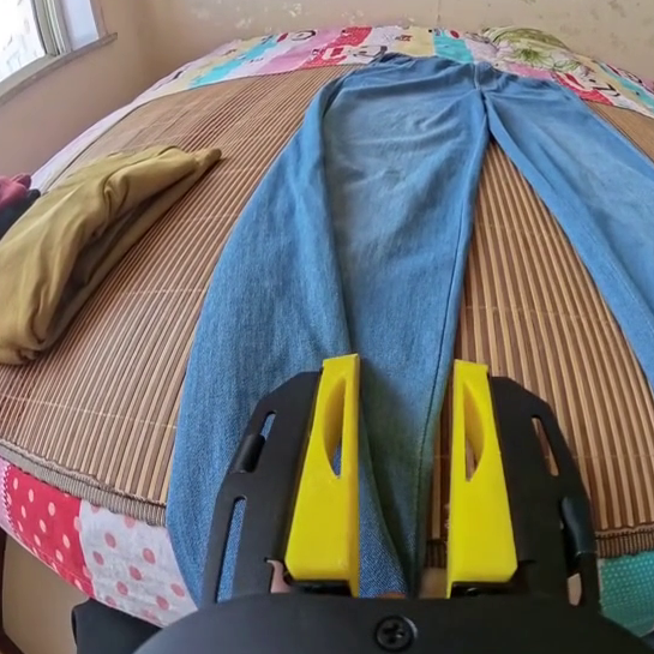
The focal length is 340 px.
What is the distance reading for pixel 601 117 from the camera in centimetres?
39.3

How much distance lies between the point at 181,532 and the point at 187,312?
0.420 ft

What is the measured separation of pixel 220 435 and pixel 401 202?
7.60 inches

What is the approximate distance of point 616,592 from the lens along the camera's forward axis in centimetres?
7.6

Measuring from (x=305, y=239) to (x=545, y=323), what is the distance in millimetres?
150

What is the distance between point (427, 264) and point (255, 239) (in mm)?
110

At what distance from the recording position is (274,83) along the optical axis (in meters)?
0.571

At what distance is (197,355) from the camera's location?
0.574 ft

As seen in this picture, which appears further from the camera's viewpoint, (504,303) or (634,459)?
(504,303)

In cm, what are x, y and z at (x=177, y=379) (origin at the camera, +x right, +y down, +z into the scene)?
(-8.3, 2.6, 17.9)

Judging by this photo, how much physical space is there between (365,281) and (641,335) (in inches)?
6.65

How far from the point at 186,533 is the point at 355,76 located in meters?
0.596

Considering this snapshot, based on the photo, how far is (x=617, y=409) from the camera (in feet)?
0.401

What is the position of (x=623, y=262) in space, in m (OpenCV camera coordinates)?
(0.208, -0.056, 0.182)

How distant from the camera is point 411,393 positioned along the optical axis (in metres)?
0.146

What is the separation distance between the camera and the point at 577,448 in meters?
0.117

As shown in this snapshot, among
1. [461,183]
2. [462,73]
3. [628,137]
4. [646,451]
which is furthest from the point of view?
[462,73]

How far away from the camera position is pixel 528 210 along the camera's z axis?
0.749 ft

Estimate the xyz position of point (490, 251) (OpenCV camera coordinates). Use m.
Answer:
(0.103, -0.052, 0.201)

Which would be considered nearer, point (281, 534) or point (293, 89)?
point (281, 534)

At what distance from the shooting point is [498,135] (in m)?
0.301

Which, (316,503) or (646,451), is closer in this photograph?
(316,503)

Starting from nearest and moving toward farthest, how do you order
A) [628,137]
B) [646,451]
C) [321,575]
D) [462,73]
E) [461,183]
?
[321,575]
[646,451]
[461,183]
[628,137]
[462,73]
